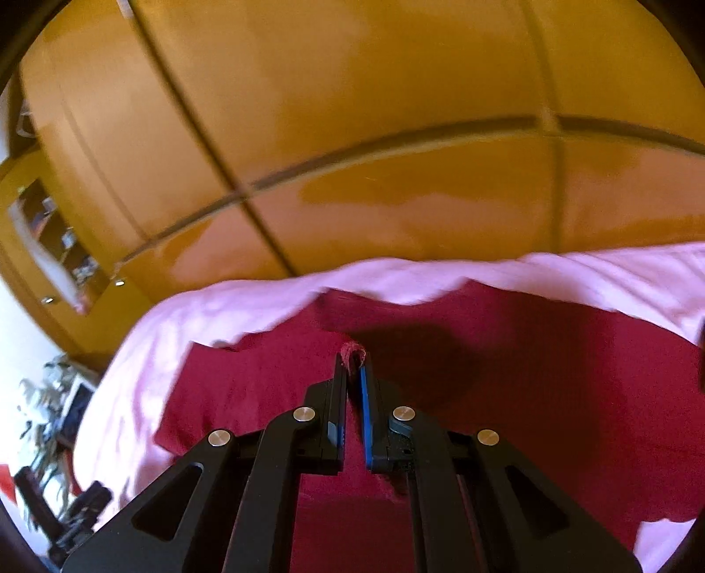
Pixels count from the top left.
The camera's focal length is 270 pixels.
Input: what depth is pixel [202, 169] at
Give it in centimeters. Round it. Number only.
Output: 38
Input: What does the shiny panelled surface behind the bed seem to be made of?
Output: It seems to be made of glossy, varnished wood.
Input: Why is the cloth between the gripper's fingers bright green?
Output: It isn't green; it's dark red.
Input: Tell me how far into the scene pixel [266, 276] sits, measured from the camera. Give it in centimeters. Round it. Number only.
Output: 56
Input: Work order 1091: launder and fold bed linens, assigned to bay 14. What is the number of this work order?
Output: The work order number is 1091.
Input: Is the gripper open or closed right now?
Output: The gripper is nearly closed, with its fingertips pinching a bit of fabric.
Input: closer to camera: pixel [164, 184] or pixel [325, 400]?
Output: pixel [325, 400]
